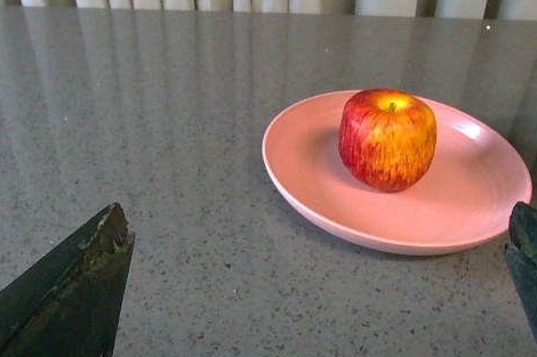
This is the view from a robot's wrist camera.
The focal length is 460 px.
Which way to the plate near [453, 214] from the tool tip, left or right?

Easy: right.

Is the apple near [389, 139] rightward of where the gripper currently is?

yes

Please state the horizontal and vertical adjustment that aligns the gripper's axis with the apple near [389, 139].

It's 71 mm to the right and 98 mm down in the gripper's frame.

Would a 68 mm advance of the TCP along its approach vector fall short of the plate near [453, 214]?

yes

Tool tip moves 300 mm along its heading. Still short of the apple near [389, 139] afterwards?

no

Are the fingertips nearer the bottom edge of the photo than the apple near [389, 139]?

Yes.

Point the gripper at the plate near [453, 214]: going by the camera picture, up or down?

Shift down.

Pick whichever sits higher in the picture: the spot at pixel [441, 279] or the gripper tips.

In the picture, the gripper tips appear higher than the spot at pixel [441, 279].

